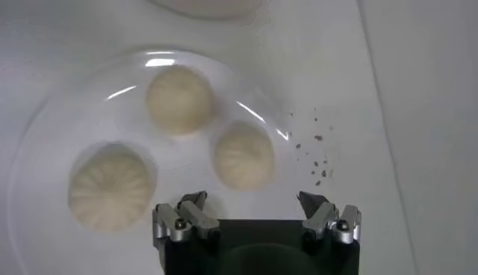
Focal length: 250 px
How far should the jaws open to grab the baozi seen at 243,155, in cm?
Probably around 8.3 cm.

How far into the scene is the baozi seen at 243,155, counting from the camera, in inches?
About 13.2 in.

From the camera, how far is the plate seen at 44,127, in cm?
Approximately 25.3 cm.

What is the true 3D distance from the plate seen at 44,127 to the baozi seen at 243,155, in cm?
They're about 22.4 cm apart.

